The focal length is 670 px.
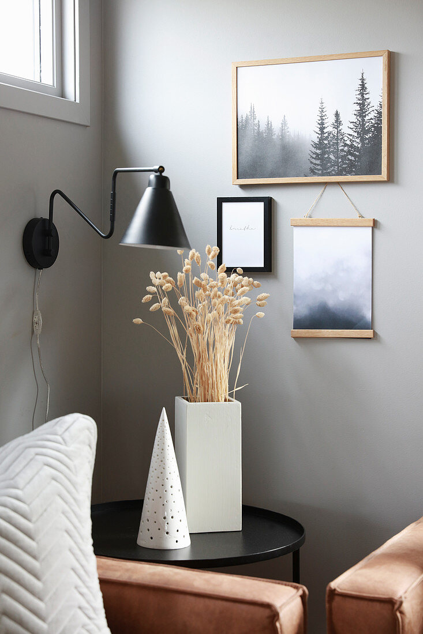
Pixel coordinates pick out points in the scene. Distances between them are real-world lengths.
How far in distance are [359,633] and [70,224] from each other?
1.48 metres

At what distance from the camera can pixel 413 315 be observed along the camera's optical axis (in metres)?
2.05

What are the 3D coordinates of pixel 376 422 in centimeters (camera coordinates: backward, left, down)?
(-209, -52, 33)

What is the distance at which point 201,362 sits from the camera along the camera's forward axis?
1.93m

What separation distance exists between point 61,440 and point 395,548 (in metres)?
0.82

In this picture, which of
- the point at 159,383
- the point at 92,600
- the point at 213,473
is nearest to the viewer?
the point at 92,600

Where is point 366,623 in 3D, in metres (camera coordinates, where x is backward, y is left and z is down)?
(-1.30, -0.30, 0.59)

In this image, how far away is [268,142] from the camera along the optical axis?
2.17 metres

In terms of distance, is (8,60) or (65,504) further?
(8,60)

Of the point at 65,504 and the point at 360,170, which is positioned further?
the point at 360,170

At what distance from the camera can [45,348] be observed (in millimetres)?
2088

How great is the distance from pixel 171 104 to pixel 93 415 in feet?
3.64

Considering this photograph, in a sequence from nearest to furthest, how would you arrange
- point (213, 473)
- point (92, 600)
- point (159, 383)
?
point (92, 600) < point (213, 473) < point (159, 383)

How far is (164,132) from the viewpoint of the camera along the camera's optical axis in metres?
2.29

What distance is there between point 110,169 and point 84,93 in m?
0.27

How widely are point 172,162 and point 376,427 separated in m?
1.11

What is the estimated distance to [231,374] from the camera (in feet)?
7.36

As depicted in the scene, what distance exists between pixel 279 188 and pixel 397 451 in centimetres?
91

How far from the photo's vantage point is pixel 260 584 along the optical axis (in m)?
1.36

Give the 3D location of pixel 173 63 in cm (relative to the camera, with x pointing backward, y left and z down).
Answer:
(-227, 13, -86)

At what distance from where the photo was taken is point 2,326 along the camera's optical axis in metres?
1.91

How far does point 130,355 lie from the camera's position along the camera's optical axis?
7.72ft

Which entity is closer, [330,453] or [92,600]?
[92,600]
